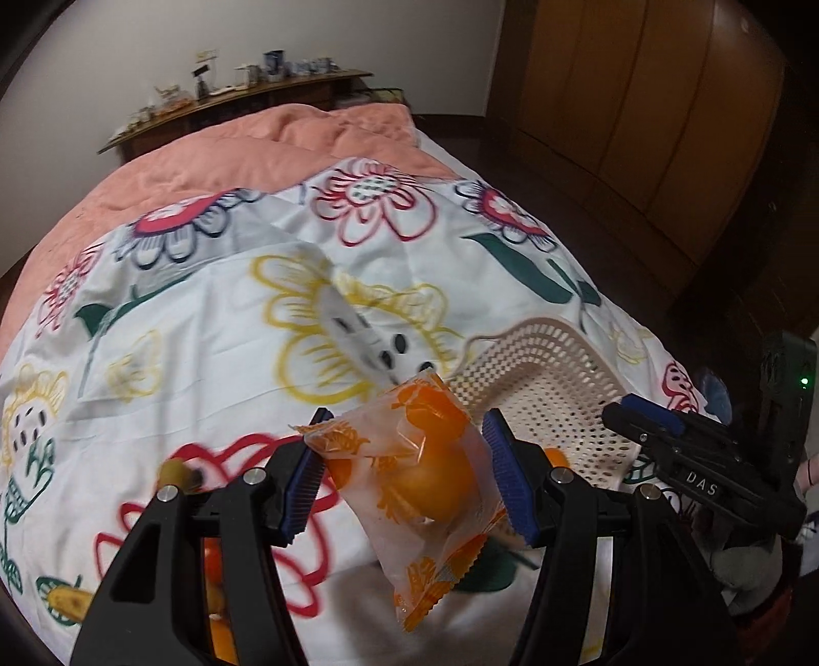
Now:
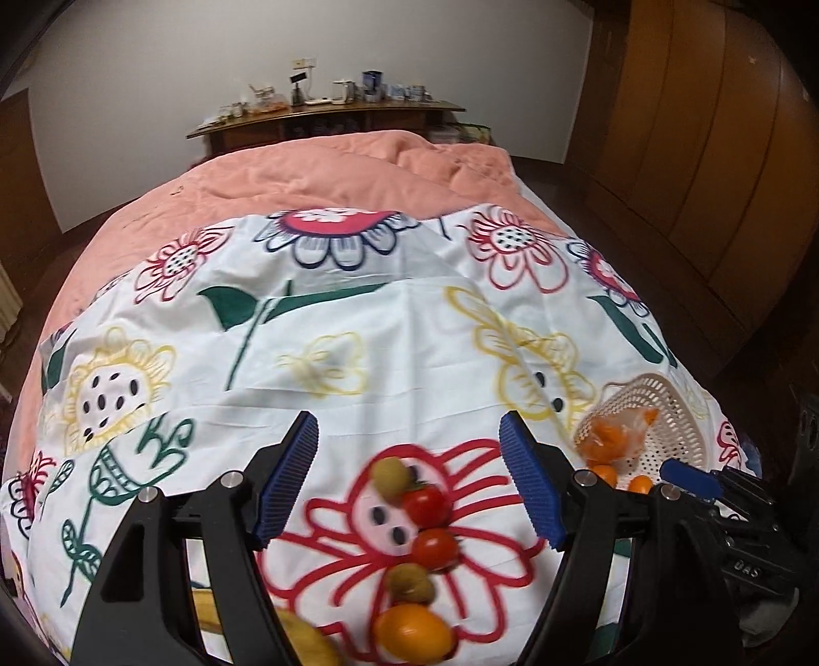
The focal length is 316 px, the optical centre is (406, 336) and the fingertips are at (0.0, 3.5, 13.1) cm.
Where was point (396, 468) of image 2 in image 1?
[175, 471]
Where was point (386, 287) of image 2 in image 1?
[198, 272]
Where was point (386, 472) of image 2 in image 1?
[166, 476]
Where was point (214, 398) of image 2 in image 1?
[64, 415]
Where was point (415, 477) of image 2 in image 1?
[201, 479]
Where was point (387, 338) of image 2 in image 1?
[181, 329]
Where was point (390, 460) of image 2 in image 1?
[173, 463]
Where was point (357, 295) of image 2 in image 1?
[171, 287]
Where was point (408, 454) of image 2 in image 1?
[194, 454]
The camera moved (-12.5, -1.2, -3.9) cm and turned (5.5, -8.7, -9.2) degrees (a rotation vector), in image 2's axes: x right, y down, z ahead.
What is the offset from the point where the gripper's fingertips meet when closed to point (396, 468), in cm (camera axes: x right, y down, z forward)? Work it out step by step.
In image 1: (175, 471)
Lens distortion: too large to triangulate
Estimated depth ≈ 19.2 cm
Right of the camera ≈ -0.6 cm
Down from the camera ≈ 8.5 cm
Offset = (right, down, depth) - fingertips = (-0.6, 8.5, 19.2) - (0.0, 3.5, 13.1) = (-0.6, 5.0, 6.1) cm
Would closing now pinch that exact spot? no
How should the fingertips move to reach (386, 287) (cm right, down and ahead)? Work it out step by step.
In image 1: (198, 272)
Lens distortion: too large to triangulate
Estimated depth ≈ 31.4 cm
Right of the camera = (x - centre x) × depth / focal length = (386 - 406) × 31.4 / 316 = -2.0 cm
Down from the camera = (y - centre y) × depth / focal length = (287 - 336) × 31.4 / 316 = -4.9 cm
Offset = (right, down, depth) - fingertips = (-2.0, -4.9, 31.4) - (0.0, 3.5, 13.1) = (-2.0, -8.4, 18.3) cm
Would closing now pinch that exact spot? no
